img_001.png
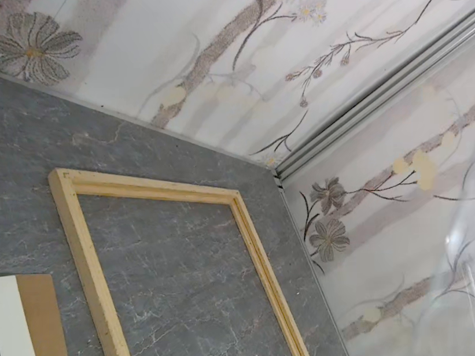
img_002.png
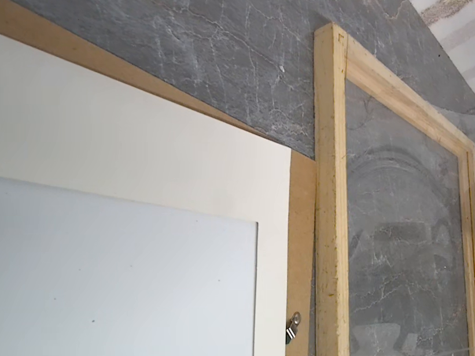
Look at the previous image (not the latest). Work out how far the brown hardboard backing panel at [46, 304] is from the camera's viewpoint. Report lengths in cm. About 43.8 cm
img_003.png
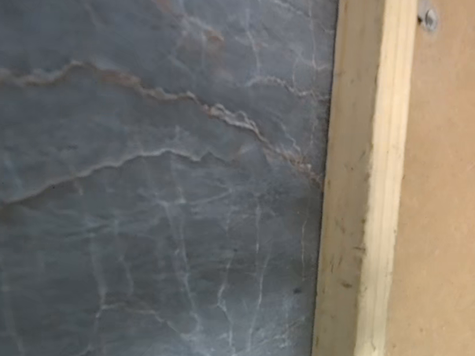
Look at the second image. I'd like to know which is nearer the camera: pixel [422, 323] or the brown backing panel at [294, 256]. The brown backing panel at [294, 256]
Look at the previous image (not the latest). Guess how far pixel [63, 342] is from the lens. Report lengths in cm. About 16.7 cm
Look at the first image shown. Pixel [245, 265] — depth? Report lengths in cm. About 69.8 cm
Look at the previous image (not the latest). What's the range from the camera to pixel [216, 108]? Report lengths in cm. About 24.2 cm
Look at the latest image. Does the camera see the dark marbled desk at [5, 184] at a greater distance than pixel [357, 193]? Nope
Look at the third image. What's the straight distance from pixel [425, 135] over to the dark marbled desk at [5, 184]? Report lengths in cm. About 11.6 cm
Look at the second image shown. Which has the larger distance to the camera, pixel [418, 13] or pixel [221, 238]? Pixel [418, 13]
